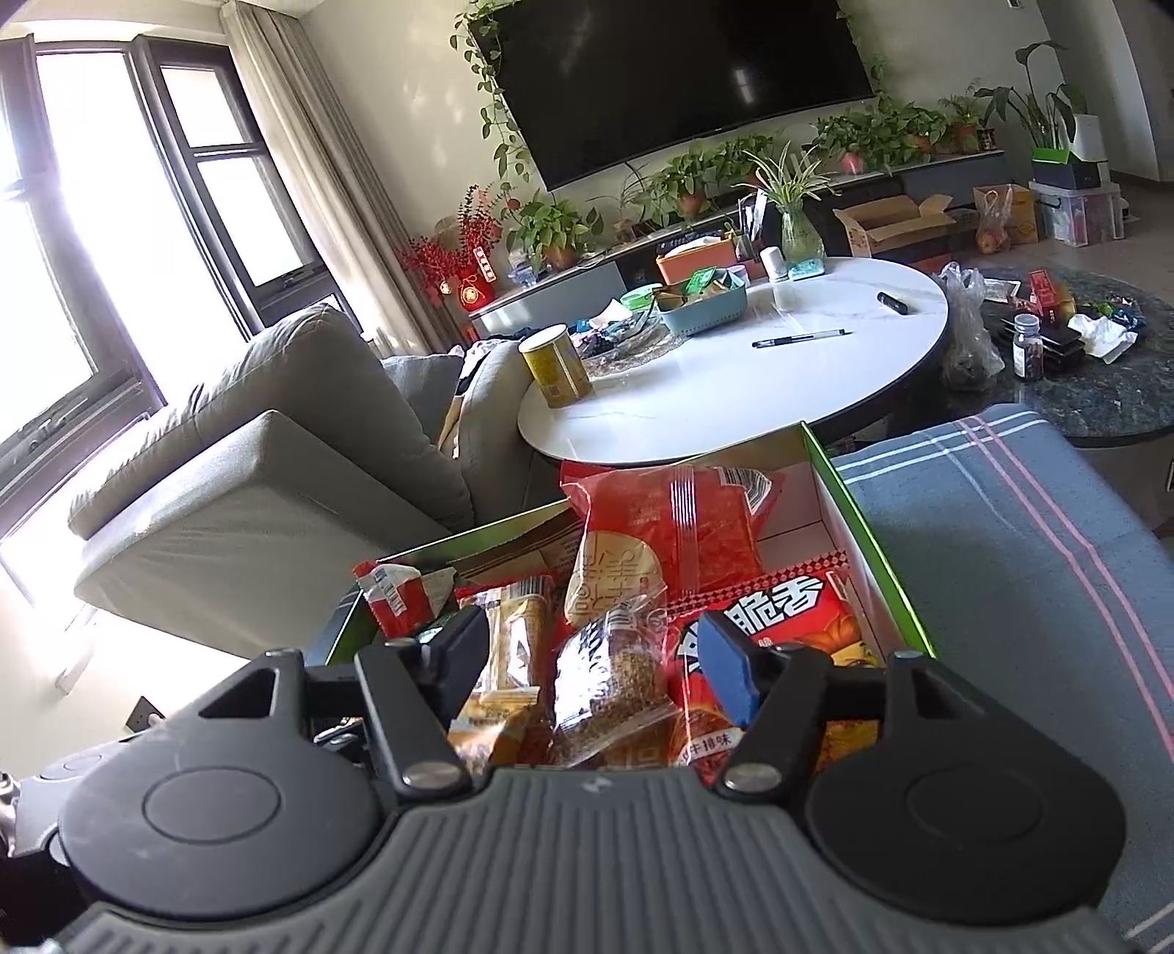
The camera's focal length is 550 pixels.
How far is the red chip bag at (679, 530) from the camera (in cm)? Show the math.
Real size ≈ 7.9 cm
Opposite edges: (578, 552), (749, 516)
Size in pixels = √((749 - 578)² + (552 - 516)²) = 175 px
Distance from the camera = focal length · real size / size in pixels = 550 · 7.9 / 175 = 24.8 cm
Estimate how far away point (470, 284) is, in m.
2.264
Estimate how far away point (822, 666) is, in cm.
8.3
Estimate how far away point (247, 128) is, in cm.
162.4
